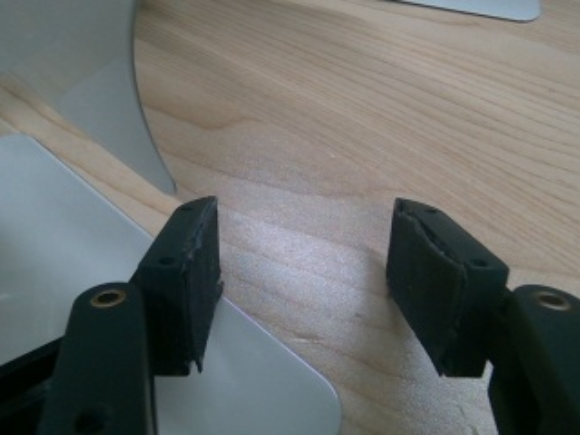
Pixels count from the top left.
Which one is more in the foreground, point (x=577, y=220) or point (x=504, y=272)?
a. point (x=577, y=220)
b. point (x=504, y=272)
b

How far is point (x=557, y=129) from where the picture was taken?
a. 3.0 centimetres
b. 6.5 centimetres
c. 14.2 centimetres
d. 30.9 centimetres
c

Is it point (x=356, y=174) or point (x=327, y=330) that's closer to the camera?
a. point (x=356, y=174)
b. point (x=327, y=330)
b

